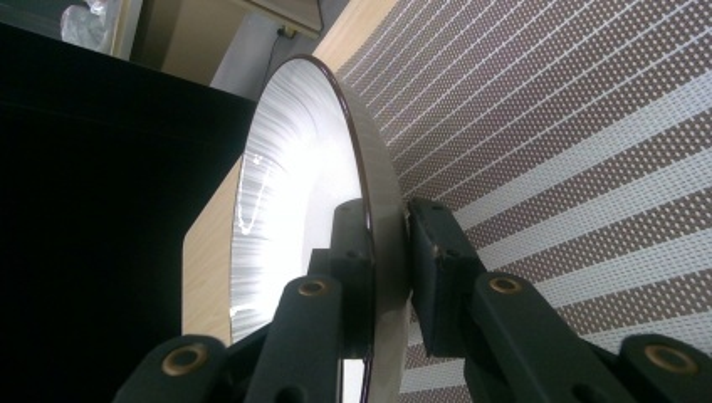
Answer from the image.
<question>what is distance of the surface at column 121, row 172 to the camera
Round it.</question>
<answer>1.3 m</answer>
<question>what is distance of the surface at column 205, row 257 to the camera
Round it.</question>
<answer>0.5 m</answer>
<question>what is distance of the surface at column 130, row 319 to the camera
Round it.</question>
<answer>1.2 m</answer>
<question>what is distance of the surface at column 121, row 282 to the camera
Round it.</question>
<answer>1.2 m</answer>
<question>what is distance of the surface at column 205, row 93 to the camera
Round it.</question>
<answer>1.4 m</answer>
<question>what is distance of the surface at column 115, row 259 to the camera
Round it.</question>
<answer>1.2 m</answer>
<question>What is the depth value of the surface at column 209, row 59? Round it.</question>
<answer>1.6 m</answer>
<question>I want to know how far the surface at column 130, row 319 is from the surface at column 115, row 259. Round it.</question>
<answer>0.2 m</answer>
